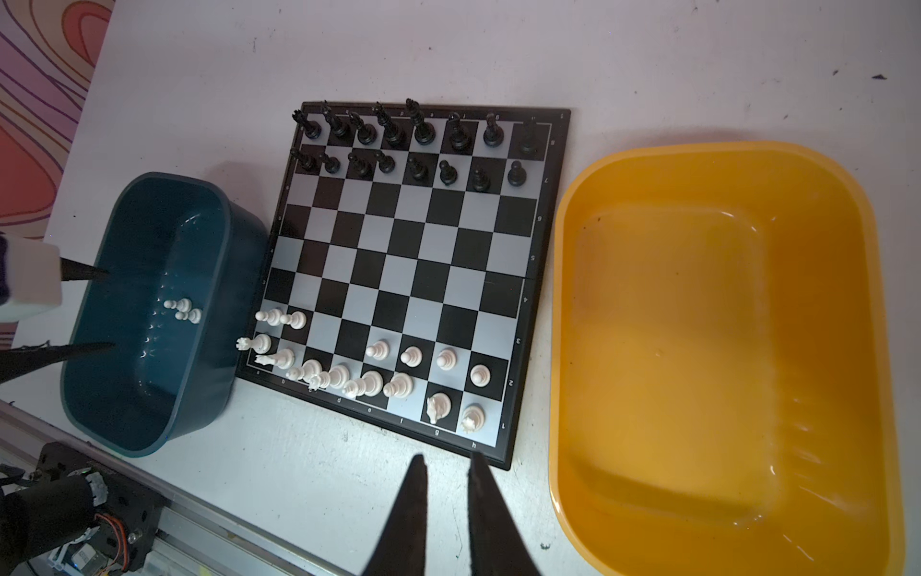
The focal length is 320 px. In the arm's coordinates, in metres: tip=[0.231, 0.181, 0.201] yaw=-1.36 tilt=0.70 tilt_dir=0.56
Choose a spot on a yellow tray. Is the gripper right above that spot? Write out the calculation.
Yellow tray: at (698, 349)
Where the gripper would land: (498, 394)
Gap right in the image ≈ 0.147 m
Gap up in the image ≈ 0.033 m
Image right, in the arm's axes = (cos(yaw), sin(yaw)) = (cos(-1.36), sin(-1.36)) = (0.209, -0.978)
Image up, in the arm's axes = (-sin(yaw), cos(yaw)) = (0.978, 0.209)
Move = gap right · image right + gap up · image up = 0.147 · (0.209, -0.978) + 0.033 · (0.978, 0.209) = (0.063, -0.137) m
New position = tip + move = (0.231, 0.181) + (0.063, -0.137) = (0.294, 0.044) m
Length of the move = √(0.063² + (-0.137)²) = 0.151 m
Lined up (within 0.02 m)? 0.151 ≥ 0.02, so no
